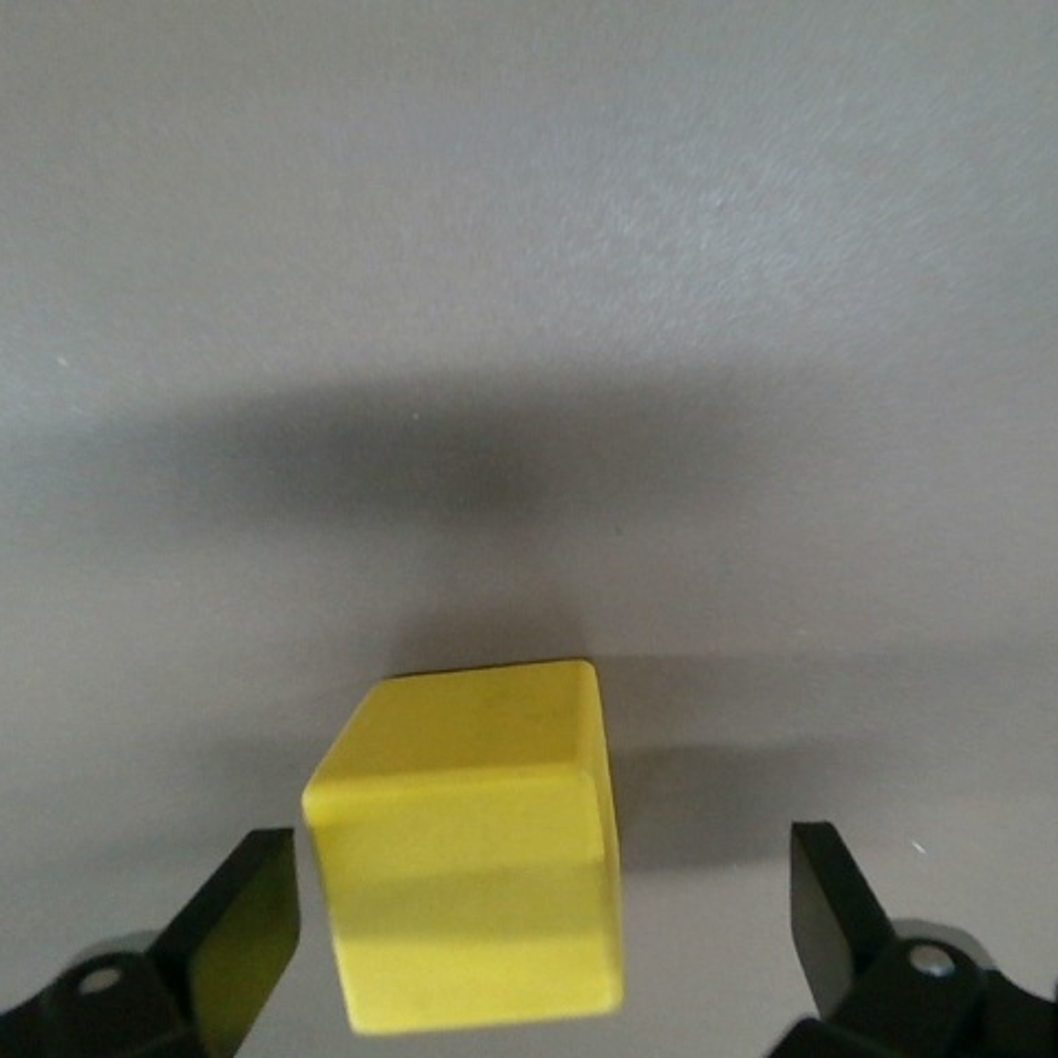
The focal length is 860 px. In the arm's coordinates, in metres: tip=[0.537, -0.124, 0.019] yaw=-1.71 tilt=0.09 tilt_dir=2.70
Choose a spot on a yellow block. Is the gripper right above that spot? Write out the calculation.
Yellow block: at (477, 873)
Going straight down, the gripper lands at: (544, 842)
Offset right in the picture ≈ -0.011 m
Offset up in the picture ≈ 0.005 m (measured in the arm's xy plane; from this camera angle, the point appears below the landing spot)
Picture right, in the arm's axes = (cos(yaw), sin(yaw)) = (cos(-1.71), sin(-1.71)) = (-0.139, -0.990)
Picture up, in the arm's axes = (-sin(yaw), cos(yaw)) = (0.990, -0.139)
Move = offset right × picture right + offset up × picture up = -0.011 × (-0.139, -0.990) + 0.005 × (0.990, -0.139) = (0.006, 0.010) m
Goal = tip + move = (0.537, -0.124) + (0.006, 0.010) = (0.543, -0.114) m
Distance to move = √(0.006² + 0.010²) = 0.012 m
Lined up (within 0.02 m)? 0.012 < 0.02, so yes
